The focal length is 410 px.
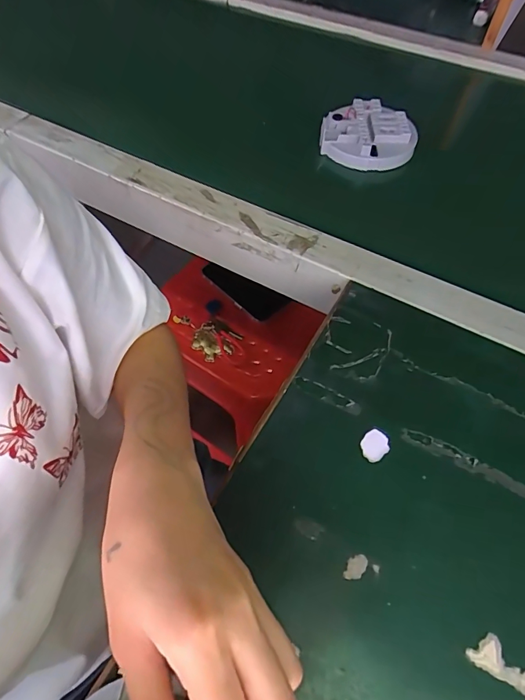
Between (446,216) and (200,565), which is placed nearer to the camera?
(200,565)

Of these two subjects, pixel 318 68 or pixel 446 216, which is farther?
pixel 446 216

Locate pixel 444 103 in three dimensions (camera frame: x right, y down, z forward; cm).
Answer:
(29.7, -40.2, 66.7)

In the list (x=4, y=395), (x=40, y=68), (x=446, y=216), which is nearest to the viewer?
(x=4, y=395)

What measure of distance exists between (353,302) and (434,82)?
511 mm

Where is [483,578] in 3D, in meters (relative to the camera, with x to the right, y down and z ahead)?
(0.128, 0.132, 0.236)

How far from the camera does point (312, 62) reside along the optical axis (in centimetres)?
67.5

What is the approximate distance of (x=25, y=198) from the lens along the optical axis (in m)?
0.20

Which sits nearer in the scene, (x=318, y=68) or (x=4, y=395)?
(x=4, y=395)

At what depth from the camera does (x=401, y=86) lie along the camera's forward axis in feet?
2.12

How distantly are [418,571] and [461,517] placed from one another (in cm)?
4.3

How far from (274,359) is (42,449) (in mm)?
428

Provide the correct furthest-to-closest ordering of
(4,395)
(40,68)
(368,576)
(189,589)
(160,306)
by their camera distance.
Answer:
(40,68) → (160,306) → (368,576) → (4,395) → (189,589)

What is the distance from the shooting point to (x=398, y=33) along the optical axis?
0.59 meters

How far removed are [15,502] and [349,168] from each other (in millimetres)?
419

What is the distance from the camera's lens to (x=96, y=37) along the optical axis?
2.900 ft

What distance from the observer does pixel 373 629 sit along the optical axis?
0.740 ft

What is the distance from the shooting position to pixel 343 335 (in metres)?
0.32

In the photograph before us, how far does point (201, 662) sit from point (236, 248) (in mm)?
321

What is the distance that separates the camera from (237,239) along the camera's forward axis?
384 millimetres

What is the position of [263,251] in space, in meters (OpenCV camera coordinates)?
(0.001, -0.091, 0.377)

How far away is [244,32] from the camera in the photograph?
2.194 feet

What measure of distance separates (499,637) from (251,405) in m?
0.44
